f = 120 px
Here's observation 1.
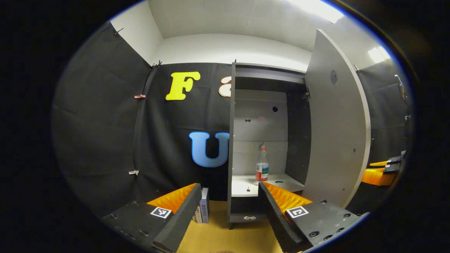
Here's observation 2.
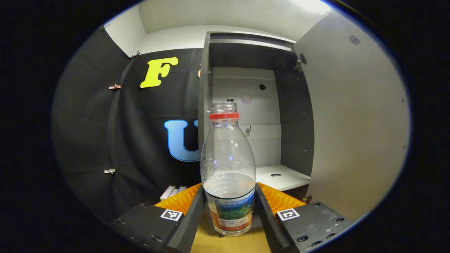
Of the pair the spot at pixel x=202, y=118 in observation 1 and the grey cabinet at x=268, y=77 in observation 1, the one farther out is the spot at pixel x=202, y=118 in observation 1.
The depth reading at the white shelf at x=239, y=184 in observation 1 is 0.529 m.
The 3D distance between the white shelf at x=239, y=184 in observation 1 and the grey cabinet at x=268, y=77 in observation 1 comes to 0.601 m.
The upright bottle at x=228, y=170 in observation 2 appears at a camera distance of 0.104 m.
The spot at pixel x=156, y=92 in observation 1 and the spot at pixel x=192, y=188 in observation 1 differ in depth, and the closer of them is the spot at pixel x=192, y=188 in observation 1.
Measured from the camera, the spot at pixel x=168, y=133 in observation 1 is 0.861 m away.
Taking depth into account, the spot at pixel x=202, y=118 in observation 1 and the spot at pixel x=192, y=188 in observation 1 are 0.794 m apart.
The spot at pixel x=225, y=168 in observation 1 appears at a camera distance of 0.839 m.
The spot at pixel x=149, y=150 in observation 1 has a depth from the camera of 0.819 m.
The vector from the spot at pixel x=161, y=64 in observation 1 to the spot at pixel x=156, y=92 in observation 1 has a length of 0.407 m.
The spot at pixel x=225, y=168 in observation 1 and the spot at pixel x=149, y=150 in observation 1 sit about 0.624 m from each other.
